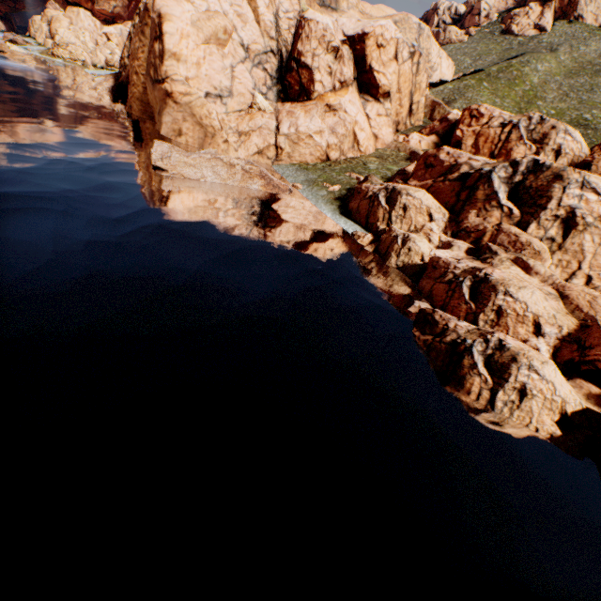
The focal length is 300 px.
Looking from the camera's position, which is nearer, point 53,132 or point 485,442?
point 485,442

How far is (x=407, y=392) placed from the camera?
38.8 feet

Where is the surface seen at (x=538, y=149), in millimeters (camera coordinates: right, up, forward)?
(31663, 20047, 39969)

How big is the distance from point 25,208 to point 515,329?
25.7m

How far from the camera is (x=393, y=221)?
81.5ft

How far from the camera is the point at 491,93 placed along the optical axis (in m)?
62.9

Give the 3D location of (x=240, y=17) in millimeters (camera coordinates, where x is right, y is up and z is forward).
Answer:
(-7993, 37952, 40281)

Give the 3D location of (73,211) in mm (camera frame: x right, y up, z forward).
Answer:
(-12051, 4716, 15969)

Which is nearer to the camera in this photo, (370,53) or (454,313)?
(454,313)

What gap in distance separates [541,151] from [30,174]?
5429 centimetres

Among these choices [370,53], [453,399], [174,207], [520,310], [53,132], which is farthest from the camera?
[370,53]

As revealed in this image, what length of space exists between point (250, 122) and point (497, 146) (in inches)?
1353

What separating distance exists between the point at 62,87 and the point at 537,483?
65.2 metres

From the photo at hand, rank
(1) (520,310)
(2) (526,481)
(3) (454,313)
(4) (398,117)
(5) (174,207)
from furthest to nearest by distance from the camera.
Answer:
(4) (398,117) > (5) (174,207) > (3) (454,313) > (1) (520,310) > (2) (526,481)

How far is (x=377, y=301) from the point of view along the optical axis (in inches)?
677

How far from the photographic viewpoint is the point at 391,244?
2250 cm

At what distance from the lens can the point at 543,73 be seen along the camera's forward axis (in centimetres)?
6775

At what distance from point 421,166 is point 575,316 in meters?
19.8

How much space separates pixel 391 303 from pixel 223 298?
9.62 metres

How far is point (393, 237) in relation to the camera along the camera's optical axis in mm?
22594

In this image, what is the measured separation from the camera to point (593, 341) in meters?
14.3

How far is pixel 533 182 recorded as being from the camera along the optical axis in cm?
2209

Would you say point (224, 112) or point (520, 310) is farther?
point (224, 112)
